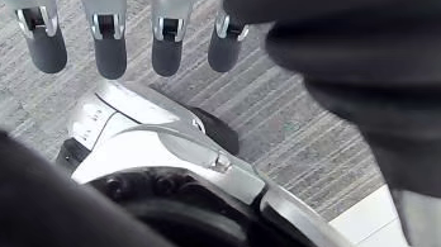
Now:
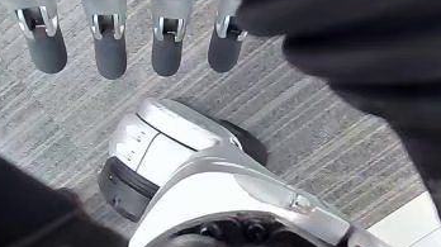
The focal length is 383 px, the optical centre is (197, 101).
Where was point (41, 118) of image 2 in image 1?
[10, 105]
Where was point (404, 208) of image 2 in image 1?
[373, 195]
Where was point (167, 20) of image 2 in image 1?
on the gripper
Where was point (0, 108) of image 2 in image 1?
out of view
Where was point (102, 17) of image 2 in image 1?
on the gripper
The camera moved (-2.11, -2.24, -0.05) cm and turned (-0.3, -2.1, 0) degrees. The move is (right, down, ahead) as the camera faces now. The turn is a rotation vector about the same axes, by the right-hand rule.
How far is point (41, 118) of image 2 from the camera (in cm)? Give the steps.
In image 1: (10, 105)
Lens distortion: small
Without the rotation = (10, 105) rotated by (0.3, 2.1, 0) degrees = (27, 103)
Shift in y = 103 − 118 = -15 px
Pixels from centre = 103 − 101 = 2 px
Depth = (focal length × move down − pixels from centre × move ahead) ÷ shift = (383 × (-2.24) − 2 × (-0.05)) ÷ (-15) = (-857.92 − (-0.1)) ÷ (-15) = -857.82 ÷ (-15) = 57.2 cm
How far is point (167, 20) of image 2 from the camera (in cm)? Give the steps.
In image 1: it moves with the camera, so can't triangulate
Depth ≈ 15.4 cm
